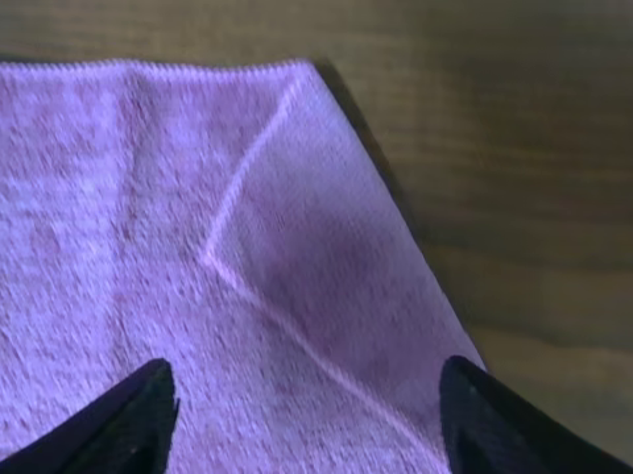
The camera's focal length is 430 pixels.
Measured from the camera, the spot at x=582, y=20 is 163 mm away.
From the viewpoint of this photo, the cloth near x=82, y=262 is 146 mm away.
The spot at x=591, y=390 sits 143 mm from the camera.
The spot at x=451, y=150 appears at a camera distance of 154 mm.
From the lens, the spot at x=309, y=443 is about 138 mm away.
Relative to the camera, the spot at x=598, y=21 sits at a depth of 163 mm.
